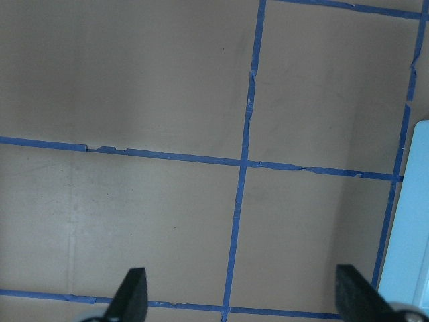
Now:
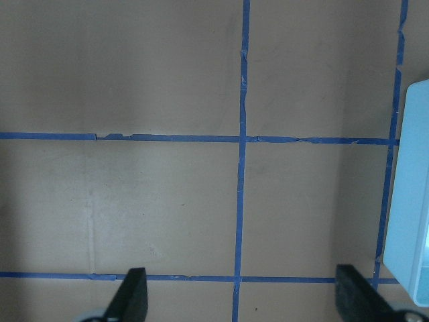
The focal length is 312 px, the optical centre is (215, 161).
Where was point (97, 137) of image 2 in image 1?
[88, 149]
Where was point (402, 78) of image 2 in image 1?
[411, 114]
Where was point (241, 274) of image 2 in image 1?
[230, 304]
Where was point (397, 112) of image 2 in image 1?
[403, 148]
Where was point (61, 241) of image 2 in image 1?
[38, 258]
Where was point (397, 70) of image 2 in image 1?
[406, 106]
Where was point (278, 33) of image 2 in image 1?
[290, 56]
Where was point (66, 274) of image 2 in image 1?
[40, 293]
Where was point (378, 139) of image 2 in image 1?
[382, 174]
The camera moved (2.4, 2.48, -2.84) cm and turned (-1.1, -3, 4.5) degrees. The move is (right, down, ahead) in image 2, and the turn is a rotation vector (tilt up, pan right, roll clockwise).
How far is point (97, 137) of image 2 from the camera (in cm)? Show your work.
In image 1: (88, 149)
Lens distortion: small
Without the rotation = (88, 149) rotated by (1.1, 3, -4.5) degrees = (106, 152)
Parallax in y = 152 - 137 = 15 px
Pixels from centre = 152 - 161 = -9 px
Depth = (focal length * move down - pixels from centre * move ahead) / parallax = (312 * 2.48 - (-9) * (-2.84)) / 15 = (773.76 - 25.56) / 15 = 748.2 / 15 = 49.9 cm
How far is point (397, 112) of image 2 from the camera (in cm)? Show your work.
In image 1: (403, 148)
Lens distortion: small
Without the rotation = (403, 148) rotated by (1.1, 3, -4.5) degrees = (424, 126)
Parallax in x = 424 - 397 = 27 px
Pixels from centre = 424 - 215 = 209 px
Depth = (focal length * move right - pixels from centre * move ahead) / parallax = (312 * 2.4 - 209 * (-2.84)) / 27 = (748.8 - (-593.56)) / 27 = 1342.36 / 27 = 49.7 cm
